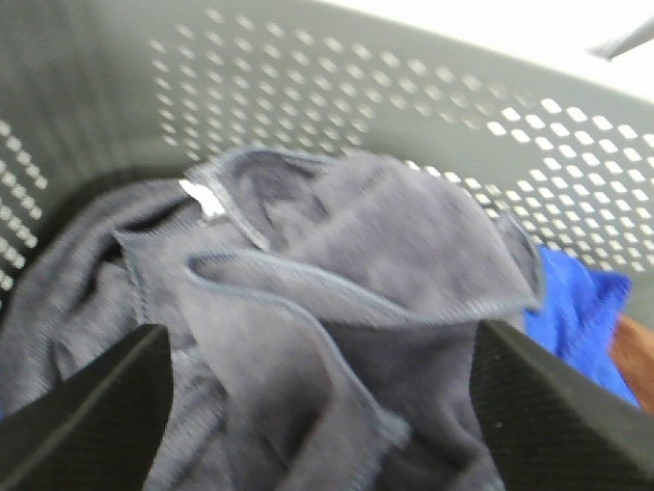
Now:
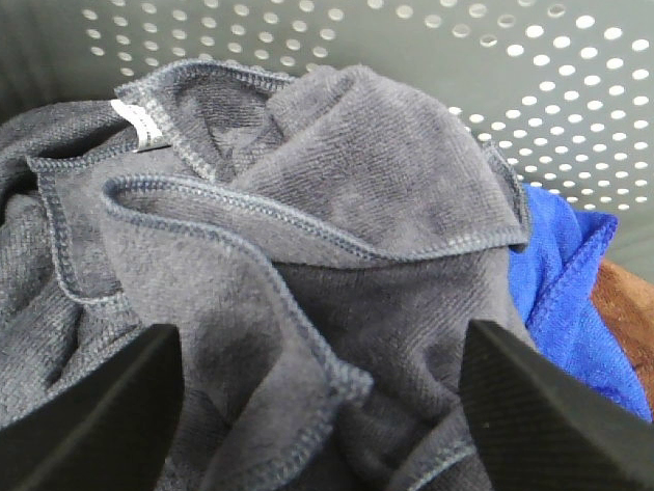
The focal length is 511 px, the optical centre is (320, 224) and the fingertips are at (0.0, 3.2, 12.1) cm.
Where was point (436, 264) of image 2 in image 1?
[459, 325]
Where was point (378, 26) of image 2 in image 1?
[403, 120]
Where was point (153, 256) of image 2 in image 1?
[224, 318]
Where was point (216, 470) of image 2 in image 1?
out of view
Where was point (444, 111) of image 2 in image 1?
[462, 193]
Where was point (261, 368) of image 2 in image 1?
[315, 415]
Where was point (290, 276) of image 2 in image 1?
[334, 335]
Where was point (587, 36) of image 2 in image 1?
[580, 124]
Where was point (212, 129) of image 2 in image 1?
[265, 205]
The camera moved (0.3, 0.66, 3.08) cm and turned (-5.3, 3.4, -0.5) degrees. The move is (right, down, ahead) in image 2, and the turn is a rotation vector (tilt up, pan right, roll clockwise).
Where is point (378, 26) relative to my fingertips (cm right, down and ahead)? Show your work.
In image 1: (403, 120)
Lens distortion: small
Without the rotation = (403, 120) rotated by (5.3, -3.4, 0.5) degrees = (375, 71)
Parallax in y = 71 - 26 = 45 px
Pixels from centre = 71 - 224 = -153 px
Depth = (focal length * move down - pixels from centre * move ahead) / parallax = (511 * 0.66 - (-153) * 3.08) / 45 = (337.26 - (-471.24)) / 45 = 808.5 / 45 = 18.0 cm
Right of the camera = (x - centre x) * depth / focal length = (378 - 320) * 18.0 / 511 = 2.0 cm
Down from the camera = (y - centre y) * depth / focal length = (26 - 224) * 18.0 / 511 = -7.0 cm
Offset = (right, down, depth) - fingertips = (2.0, -7.0, 18.0) - (0.0, 3.2, 12.1) = (2.0, -10.2, 5.9) cm
If I closed now, would that point be between the fingertips? no
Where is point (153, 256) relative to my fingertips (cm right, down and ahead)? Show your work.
In image 1: (224, 318)
Lens distortion: small
Without the rotation = (224, 318) rotated by (5.3, -3.4, 0.5) degrees = (193, 270)
Parallax in x = 193 - 153 = 40 px
Pixels from centre = 193 - 320 = -127 px
Depth = (focal length * move right - pixels from centre * move ahead) / parallax = (511 * 0.3 - (-127) * 3.08) / 40 = (153.3 - (-391.16)) / 40 = 544.46 / 40 = 13.6 cm
Right of the camera = (x - centre x) * depth / focal length = (153 - 320) * 13.6 / 511 = -4.4 cm
Down from the camera = (y - centre y) * depth / focal length = (256 - 224) * 13.6 / 511 = 0.9 cm
Offset = (right, down, depth) - fingertips = (-4.4, 0.9, 13.6) - (0.0, 3.2, 12.1) = (-4.4, -2.3, 1.5) cm
If I closed now, would that point be between the fingertips? no
